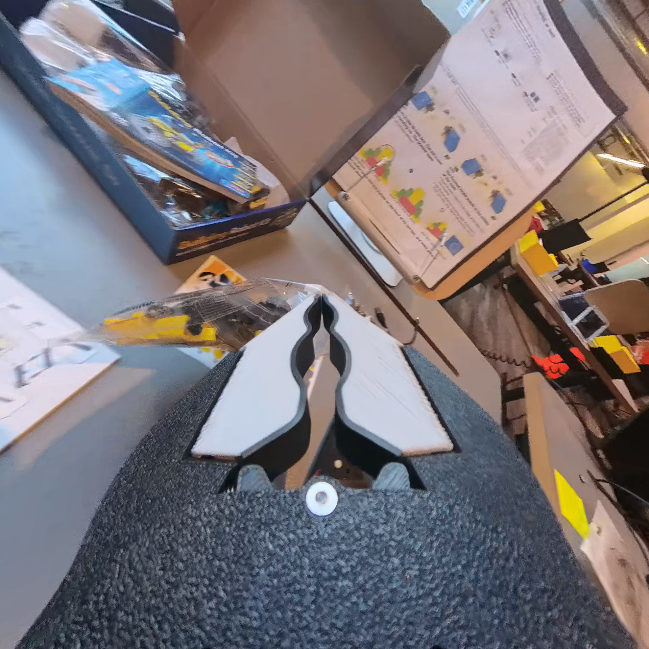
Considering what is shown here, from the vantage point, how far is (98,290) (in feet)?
0.818

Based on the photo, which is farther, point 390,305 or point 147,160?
point 390,305

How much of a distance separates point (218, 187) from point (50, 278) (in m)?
0.180

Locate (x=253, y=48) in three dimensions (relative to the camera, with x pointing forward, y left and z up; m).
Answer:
(0.400, 0.105, 0.406)

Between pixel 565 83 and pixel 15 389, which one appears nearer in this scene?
pixel 15 389

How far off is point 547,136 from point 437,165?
0.192m

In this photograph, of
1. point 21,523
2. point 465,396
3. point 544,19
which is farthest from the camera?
point 544,19

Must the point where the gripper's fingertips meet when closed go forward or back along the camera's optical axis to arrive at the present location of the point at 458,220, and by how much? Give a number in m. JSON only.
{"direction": "forward", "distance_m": 0.330}

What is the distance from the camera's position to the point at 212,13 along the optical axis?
40.1 cm

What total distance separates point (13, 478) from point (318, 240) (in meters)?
0.451

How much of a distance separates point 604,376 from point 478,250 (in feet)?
5.707

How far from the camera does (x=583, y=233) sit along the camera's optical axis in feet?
8.901

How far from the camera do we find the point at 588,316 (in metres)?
1.583

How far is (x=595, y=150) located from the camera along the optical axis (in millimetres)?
4601

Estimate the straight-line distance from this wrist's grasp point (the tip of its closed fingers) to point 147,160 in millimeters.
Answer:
276

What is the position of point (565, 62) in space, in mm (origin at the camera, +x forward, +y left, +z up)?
(455, -402, 438)

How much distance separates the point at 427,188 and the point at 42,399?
55.1cm

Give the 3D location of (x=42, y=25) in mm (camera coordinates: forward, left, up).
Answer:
(270, 280, 297)

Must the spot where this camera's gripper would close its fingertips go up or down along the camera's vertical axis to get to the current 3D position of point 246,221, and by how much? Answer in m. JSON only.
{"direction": "up", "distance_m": 0.112}

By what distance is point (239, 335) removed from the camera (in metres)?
0.157

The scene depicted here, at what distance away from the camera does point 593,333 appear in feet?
5.213

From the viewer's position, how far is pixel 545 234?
2831 millimetres

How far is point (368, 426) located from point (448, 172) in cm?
52.3

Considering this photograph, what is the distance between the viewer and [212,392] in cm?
7.9

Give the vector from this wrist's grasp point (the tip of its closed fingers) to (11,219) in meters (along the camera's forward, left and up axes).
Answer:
(0.080, 0.267, 0.075)

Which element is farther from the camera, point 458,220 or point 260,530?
point 458,220

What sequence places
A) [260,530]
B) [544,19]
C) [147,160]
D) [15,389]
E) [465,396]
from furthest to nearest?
[544,19] → [147,160] → [15,389] → [465,396] → [260,530]
